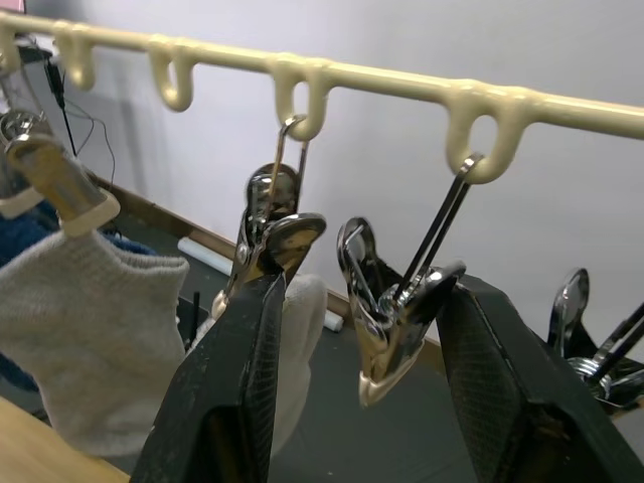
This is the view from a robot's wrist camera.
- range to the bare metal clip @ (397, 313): 10.4 cm
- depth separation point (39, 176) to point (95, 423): 11.9 cm
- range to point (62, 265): 16.9 cm
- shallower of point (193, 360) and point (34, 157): point (193, 360)
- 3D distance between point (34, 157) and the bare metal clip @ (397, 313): 13.0 cm
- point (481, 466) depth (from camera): 7.3 cm
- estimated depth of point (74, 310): 18.6 cm
